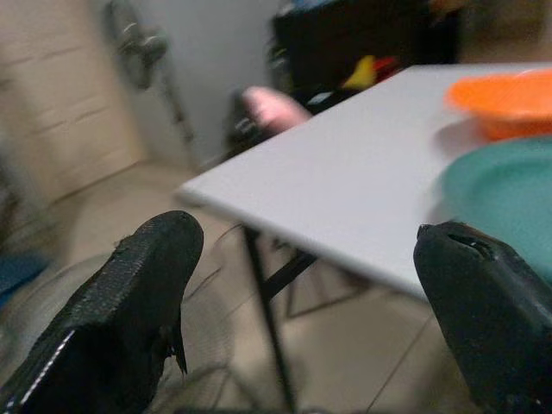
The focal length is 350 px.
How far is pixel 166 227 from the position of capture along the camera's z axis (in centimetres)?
8.4

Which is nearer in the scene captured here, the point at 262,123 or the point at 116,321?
the point at 116,321

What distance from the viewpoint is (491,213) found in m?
0.305

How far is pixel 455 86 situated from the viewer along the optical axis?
0.489 metres

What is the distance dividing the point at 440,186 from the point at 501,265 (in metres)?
0.276

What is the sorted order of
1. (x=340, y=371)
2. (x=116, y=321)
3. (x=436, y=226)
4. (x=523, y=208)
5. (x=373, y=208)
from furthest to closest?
(x=340, y=371)
(x=373, y=208)
(x=523, y=208)
(x=436, y=226)
(x=116, y=321)

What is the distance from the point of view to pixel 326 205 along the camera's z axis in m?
0.392

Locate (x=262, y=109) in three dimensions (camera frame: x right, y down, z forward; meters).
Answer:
(-0.043, -0.264, 0.950)

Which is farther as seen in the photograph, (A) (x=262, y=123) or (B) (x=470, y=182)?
(A) (x=262, y=123)

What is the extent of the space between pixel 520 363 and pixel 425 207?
0.303 metres

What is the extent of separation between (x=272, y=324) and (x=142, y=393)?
24.55 inches

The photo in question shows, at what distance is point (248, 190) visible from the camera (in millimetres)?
466

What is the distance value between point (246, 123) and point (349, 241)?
609mm

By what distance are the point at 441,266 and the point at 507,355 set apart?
0.084 ft

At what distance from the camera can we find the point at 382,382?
866 millimetres

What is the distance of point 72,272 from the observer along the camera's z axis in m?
0.693

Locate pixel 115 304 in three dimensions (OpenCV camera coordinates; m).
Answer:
(-0.028, 0.017, 0.060)

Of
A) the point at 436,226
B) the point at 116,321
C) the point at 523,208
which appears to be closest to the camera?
the point at 116,321

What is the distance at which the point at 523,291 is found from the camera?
0.205ft

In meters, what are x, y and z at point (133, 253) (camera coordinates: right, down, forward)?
(-0.030, 0.009, 0.072)

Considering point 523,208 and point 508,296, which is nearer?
point 508,296

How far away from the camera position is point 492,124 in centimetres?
39.0

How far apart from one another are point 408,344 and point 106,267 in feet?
3.263
